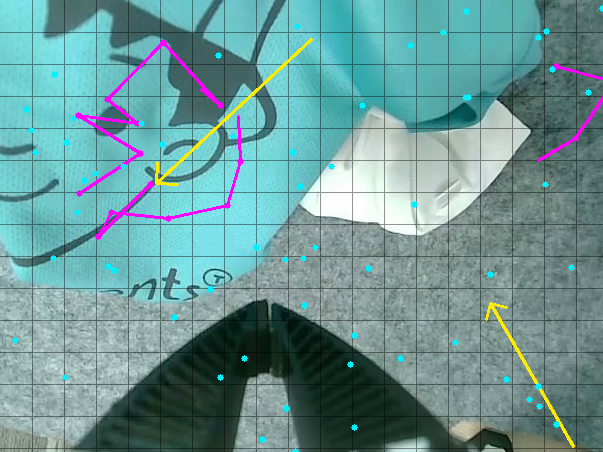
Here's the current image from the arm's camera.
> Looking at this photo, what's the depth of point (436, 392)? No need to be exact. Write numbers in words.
ten inches
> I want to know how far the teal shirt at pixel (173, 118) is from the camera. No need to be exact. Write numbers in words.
five inches
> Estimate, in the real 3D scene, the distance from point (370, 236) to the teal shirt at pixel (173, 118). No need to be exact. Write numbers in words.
five inches
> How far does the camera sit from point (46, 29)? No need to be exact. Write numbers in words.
four inches
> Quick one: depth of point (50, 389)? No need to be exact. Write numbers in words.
eleven inches
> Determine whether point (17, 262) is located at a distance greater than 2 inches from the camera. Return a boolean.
true
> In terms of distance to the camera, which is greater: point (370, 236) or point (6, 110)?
point (370, 236)
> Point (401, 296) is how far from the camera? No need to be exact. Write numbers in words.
nine inches
